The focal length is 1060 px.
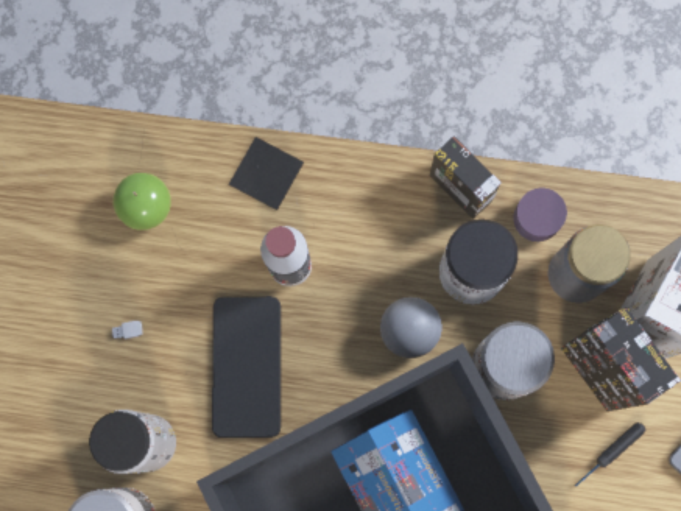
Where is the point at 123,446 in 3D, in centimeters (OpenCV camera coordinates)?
(-21.1, 18.6, 101.8)

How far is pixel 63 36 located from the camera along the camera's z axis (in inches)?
81.09

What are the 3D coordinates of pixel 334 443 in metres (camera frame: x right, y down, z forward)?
(-0.007, 0.207, 1.154)

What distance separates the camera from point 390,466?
1.056m

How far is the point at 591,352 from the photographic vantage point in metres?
1.060

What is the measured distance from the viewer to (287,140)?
122.4 centimetres

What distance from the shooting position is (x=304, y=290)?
1190 mm

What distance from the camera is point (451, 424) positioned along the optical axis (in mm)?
1155

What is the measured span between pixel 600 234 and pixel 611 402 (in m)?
0.183

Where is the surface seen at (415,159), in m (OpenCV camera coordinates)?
(0.085, -0.109, 1.215)

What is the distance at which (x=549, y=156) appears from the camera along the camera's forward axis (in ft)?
6.527

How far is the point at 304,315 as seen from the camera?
1185 millimetres

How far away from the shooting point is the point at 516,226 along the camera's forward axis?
1190 millimetres
